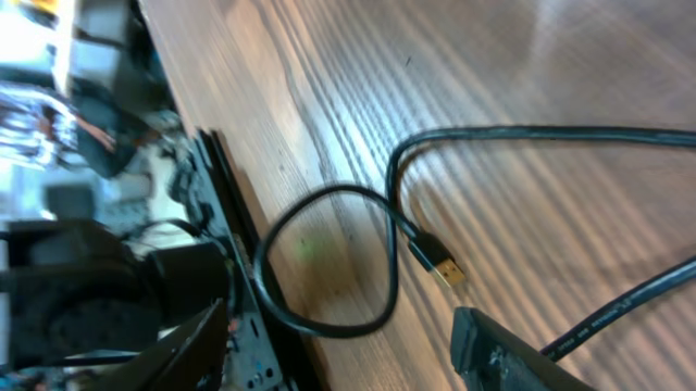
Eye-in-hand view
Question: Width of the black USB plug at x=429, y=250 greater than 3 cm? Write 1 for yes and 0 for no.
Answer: 0

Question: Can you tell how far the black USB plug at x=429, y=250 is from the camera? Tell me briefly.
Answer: From the lens, the black USB plug at x=429, y=250 is about 18.5 cm away.

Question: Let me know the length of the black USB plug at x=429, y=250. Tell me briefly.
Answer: From one end to the other, the black USB plug at x=429, y=250 is roughly 3.1 cm.

